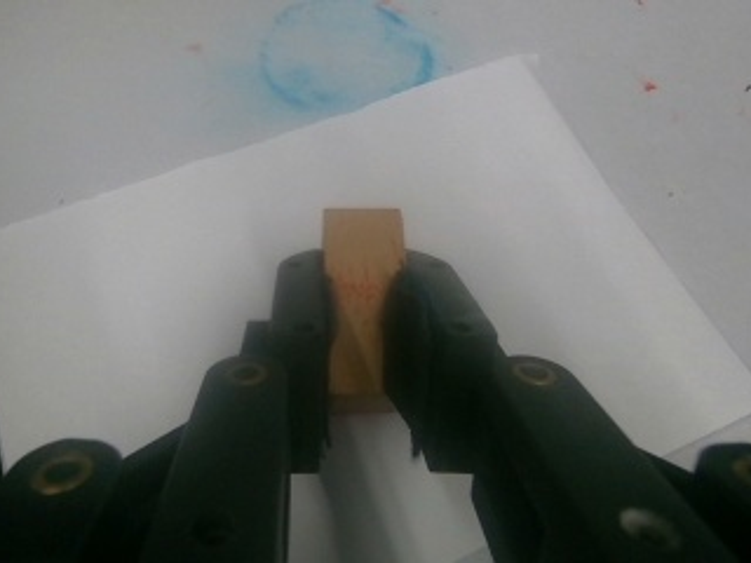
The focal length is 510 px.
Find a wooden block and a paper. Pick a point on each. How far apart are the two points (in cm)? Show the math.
Wooden block: at (362, 231), depth: about 9.8 cm
Paper: at (123, 285), depth: about 11.3 cm
Offset across the image: about 5.3 cm
Depth offset = 11.3 - 9.8 = 1.5 cm
Total distance = sqrt(offset across the image^2 + depth offset^2) = sqrt(5.3^2 + 1.5^2) = 5.5 cm
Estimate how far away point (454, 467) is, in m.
0.079
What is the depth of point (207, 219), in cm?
12.0
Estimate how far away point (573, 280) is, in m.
0.118
